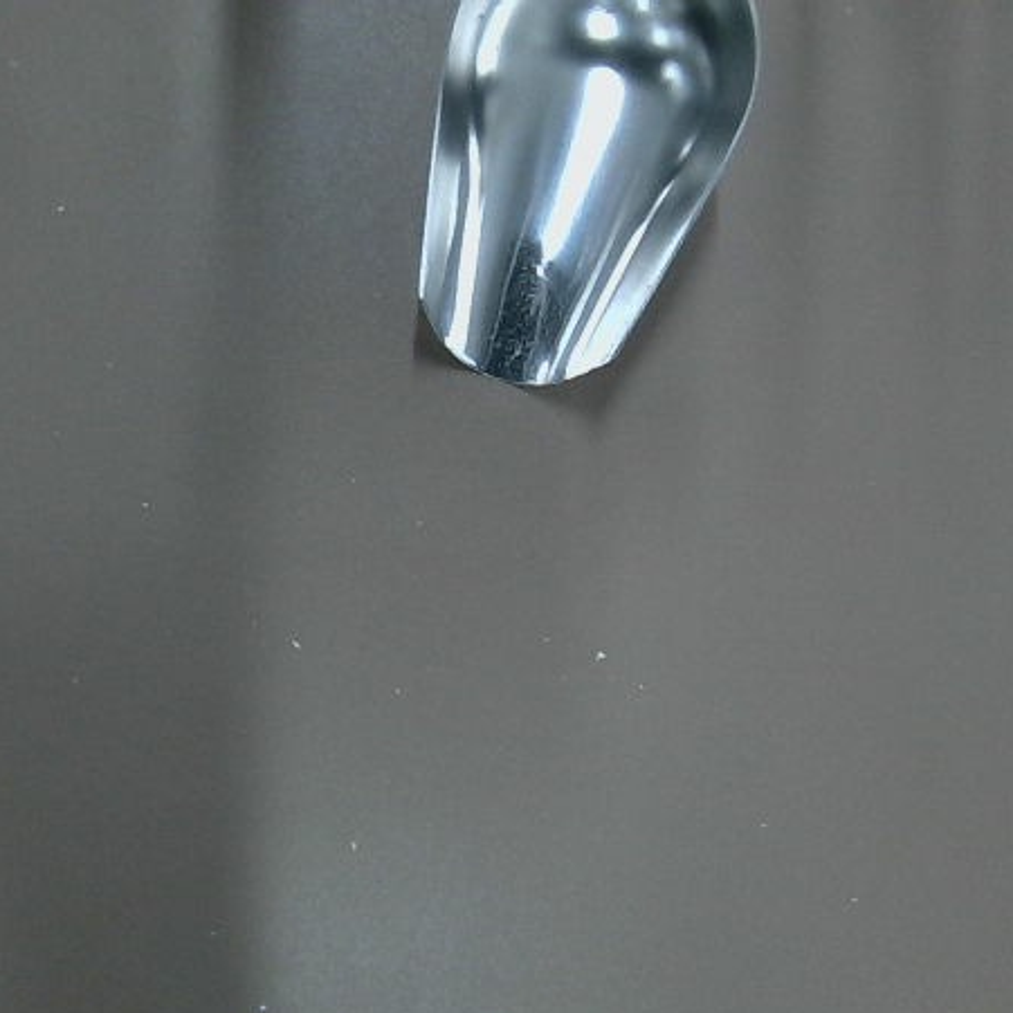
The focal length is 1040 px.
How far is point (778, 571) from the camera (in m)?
0.36
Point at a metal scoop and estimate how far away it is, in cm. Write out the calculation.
Pixel: (591, 113)
Endpoints: (431, 170), (706, 199)
Size in the image = √((706 − 431)² + (199 − 170)²) = 277 px
Physical size ≈ 9.0 cm
Distance from the camera = focal length × physical size / size in the image = 1040 × 9.0 / 277 = 33.8 cm
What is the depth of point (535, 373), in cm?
35.0
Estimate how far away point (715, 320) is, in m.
0.36
